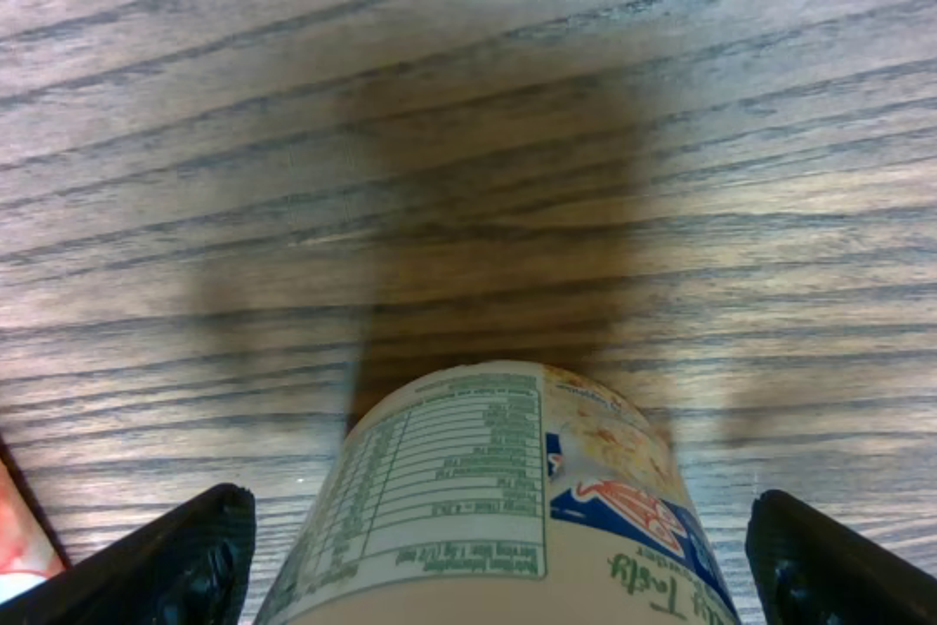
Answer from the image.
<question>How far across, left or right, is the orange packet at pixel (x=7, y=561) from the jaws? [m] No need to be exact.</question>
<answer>From here, 0.10 meters to the left.</answer>
